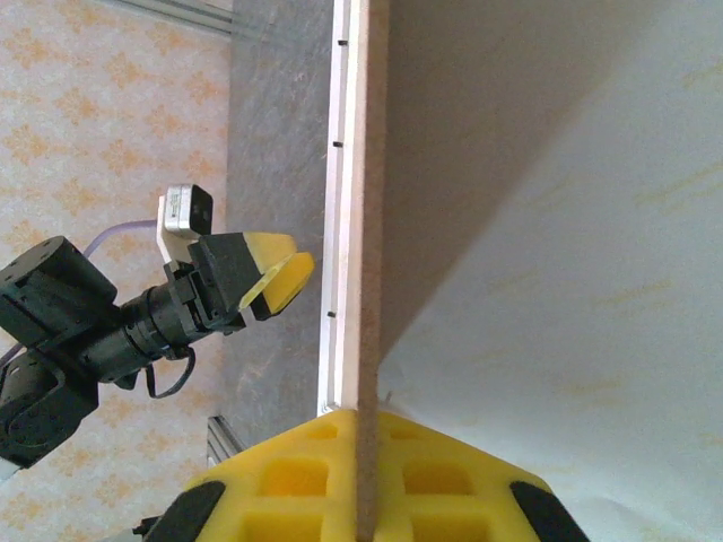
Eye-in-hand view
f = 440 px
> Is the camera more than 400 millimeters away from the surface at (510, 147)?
no
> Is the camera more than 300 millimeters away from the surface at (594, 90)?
no
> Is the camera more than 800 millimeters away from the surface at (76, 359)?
no
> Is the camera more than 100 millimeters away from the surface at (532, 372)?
yes
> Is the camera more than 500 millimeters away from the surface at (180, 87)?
yes
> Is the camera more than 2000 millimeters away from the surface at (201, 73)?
no
